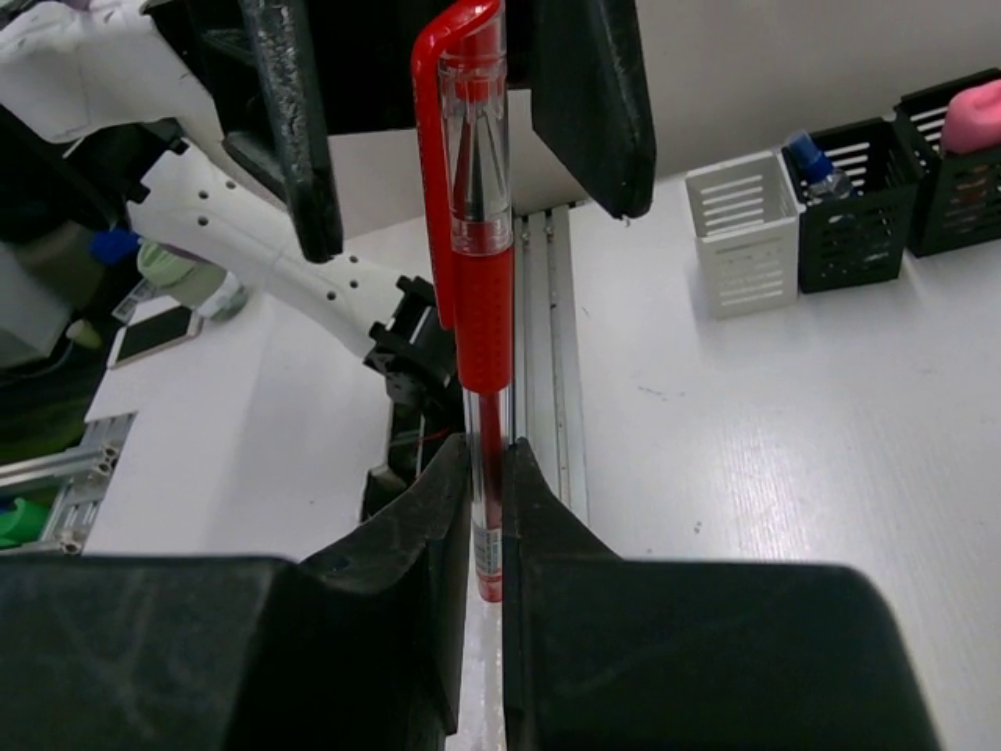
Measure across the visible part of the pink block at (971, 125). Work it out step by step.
Physical span ~ 4.3 cm
Endpoints: (971, 88), (971, 152)
Span in pixels = 152 - 88 = 64 px
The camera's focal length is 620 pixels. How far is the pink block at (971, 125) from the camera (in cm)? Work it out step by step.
Depth = focal length * physical span / span in pixels = 620 * 4.3 / 64 = 41.7 cm
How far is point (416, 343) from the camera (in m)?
0.474
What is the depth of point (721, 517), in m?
0.456
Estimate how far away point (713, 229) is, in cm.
54.0
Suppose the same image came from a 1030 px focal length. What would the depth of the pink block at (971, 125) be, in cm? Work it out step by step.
Depth = focal length * physical span / span in pixels = 1030 * 4.3 / 64 = 69.2 cm
